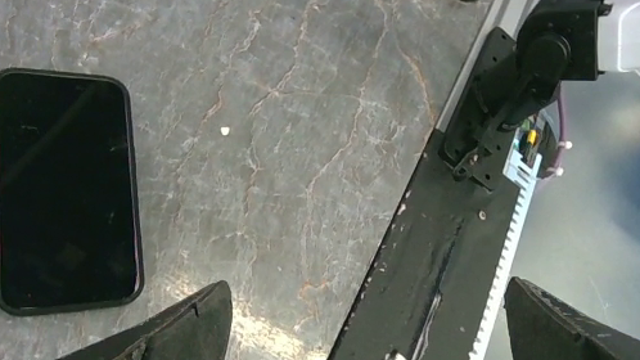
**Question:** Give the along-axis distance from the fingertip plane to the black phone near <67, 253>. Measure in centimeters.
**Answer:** It's 9.2 cm.

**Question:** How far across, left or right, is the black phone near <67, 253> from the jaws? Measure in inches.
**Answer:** That's 6.9 in to the left.

